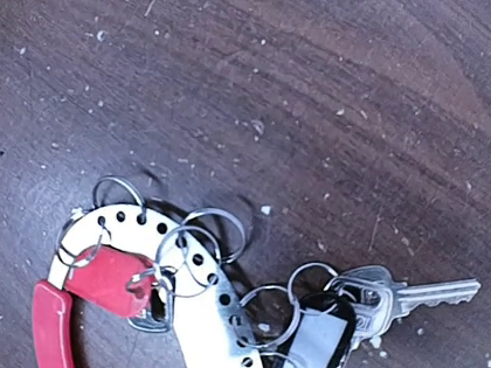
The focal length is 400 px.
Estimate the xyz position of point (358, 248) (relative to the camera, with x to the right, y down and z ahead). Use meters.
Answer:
(0.038, 0.022, 0.129)

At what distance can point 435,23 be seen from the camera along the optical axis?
0.123m

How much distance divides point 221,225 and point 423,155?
0.073m

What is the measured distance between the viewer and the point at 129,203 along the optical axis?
5.52 inches

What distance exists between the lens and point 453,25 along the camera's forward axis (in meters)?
0.122

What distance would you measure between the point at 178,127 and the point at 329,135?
0.052m

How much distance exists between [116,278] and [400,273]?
9.9cm

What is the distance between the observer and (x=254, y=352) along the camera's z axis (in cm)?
12.8

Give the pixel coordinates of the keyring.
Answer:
(219, 329)

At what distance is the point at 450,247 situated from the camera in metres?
0.124

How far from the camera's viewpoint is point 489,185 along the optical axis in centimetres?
12.2

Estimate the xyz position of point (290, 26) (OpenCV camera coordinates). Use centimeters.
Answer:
(1.6, -5.5, 13.1)

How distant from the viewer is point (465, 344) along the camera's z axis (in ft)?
0.405

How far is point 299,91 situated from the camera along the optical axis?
131 millimetres

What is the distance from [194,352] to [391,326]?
7.0 centimetres
